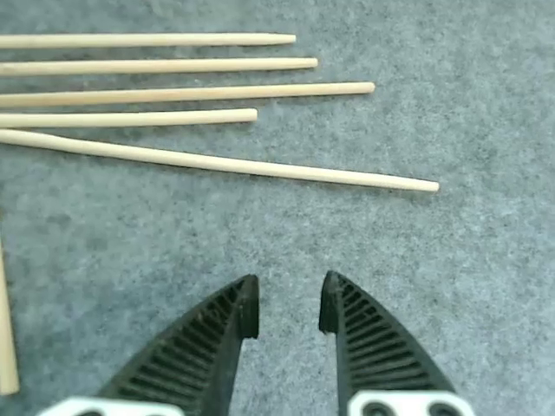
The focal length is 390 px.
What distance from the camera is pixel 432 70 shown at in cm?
21.6

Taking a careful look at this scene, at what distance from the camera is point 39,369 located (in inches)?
5.29

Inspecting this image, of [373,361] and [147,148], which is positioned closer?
[373,361]

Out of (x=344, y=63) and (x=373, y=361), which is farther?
(x=344, y=63)

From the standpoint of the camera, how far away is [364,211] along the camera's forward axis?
0.178 meters

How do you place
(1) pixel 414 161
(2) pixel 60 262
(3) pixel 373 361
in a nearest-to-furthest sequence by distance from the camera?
(3) pixel 373 361 → (2) pixel 60 262 → (1) pixel 414 161

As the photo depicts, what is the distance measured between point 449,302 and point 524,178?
0.267 feet

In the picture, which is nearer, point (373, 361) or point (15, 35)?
point (373, 361)

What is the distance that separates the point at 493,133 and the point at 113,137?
18.9 cm

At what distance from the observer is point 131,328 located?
0.144m

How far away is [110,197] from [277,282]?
7.6 centimetres

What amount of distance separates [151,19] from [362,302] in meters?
0.172

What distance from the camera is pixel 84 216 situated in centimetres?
15.5

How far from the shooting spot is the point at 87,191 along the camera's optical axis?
0.159 metres

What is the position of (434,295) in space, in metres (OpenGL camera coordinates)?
(0.064, -0.038, -0.171)

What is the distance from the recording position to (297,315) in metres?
0.157

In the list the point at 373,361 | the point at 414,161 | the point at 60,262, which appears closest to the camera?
the point at 373,361

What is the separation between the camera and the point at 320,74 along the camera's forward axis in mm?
201

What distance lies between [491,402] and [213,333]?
0.127 metres

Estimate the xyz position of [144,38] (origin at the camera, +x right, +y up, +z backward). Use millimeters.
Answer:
(-68, 81, -187)

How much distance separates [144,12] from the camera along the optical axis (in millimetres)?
196

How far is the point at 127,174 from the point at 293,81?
92 mm

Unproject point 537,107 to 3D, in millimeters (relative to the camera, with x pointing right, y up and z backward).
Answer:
(140, 57, -221)
